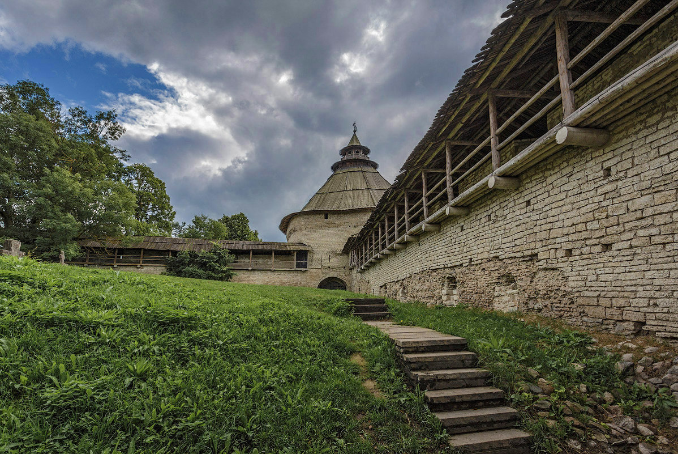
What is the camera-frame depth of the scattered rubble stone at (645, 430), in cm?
289.6
